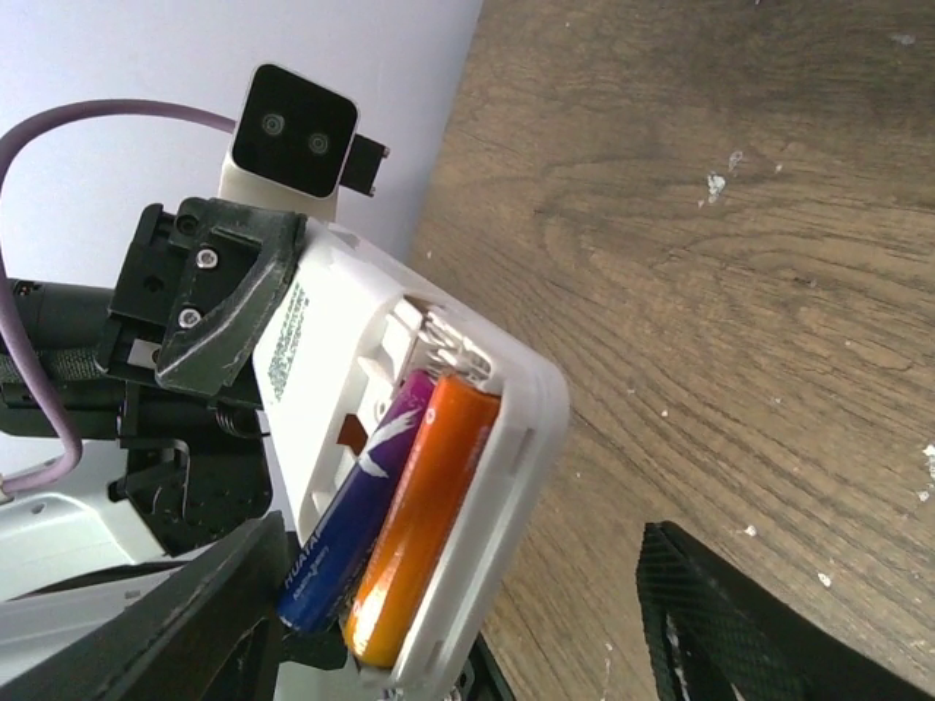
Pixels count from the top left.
State which side of the image the thin purple cylindrical battery seen at (332, 558) should be moved toward to align with the gripper.
Right
To bring the thin purple cylindrical battery seen at (332, 558) over to the thin orange cylindrical battery seen at (459, 419), does the robot need to move it down or up in the image?
Up
